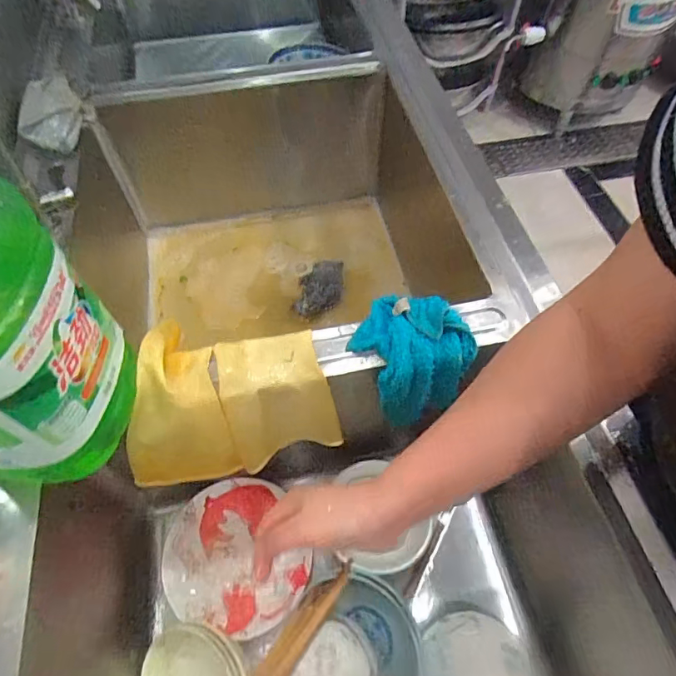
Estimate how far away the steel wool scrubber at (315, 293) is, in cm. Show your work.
Opposite edges: (318, 261), (318, 317)
Actual size ≈ 10.3 cm
Apparent size = 317 − 261 = 56 px
Focal length ≈ 480 px
Distance = focal length × actual size ÷ apparent size = 480 × 10.3 ÷ 56 = 88.3 cm
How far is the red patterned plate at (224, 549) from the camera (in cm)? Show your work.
Opposite edges: (239, 477), (239, 641)
Actual size ≈ 22.4 cm
Apparent size = 641 − 477 = 164 px
Distance = focal length × actual size ÷ apparent size = 480 × 22.4 ÷ 164 = 65.6 cm
